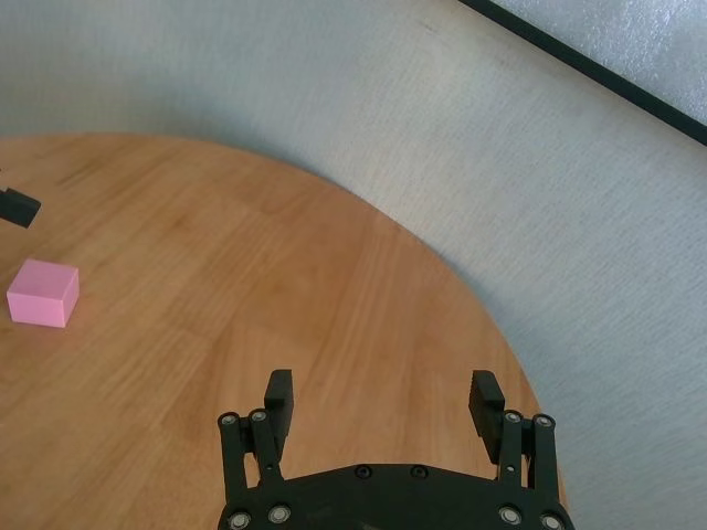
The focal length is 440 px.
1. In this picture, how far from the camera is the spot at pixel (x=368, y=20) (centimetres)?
44.2 centimetres
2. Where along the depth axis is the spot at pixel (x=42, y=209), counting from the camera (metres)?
0.354 metres
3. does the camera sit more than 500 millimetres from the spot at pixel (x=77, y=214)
Nope
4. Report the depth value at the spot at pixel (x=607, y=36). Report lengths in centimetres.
34.2 centimetres
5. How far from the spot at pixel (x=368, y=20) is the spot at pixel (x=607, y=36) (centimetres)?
22.2 centimetres
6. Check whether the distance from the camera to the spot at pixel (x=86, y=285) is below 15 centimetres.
Nope
